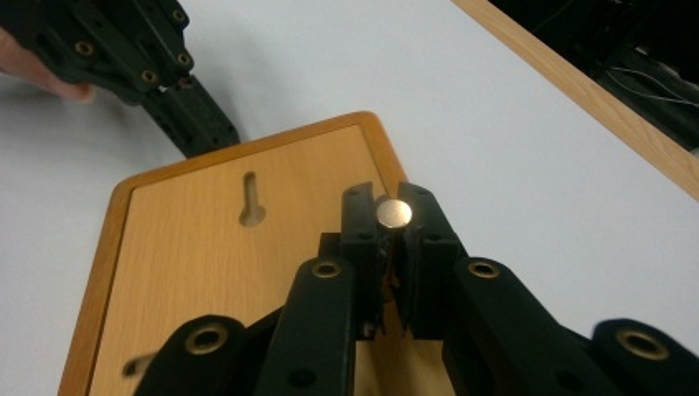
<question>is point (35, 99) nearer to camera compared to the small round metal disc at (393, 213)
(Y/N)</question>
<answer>N</answer>
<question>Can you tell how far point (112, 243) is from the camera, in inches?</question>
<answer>about 5.0 in</answer>
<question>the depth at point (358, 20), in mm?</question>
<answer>about 335 mm</answer>
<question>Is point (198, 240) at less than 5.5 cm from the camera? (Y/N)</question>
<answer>N</answer>
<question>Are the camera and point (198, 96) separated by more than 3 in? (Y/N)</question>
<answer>Y</answer>
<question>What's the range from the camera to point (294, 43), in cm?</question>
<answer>about 29.6 cm</answer>
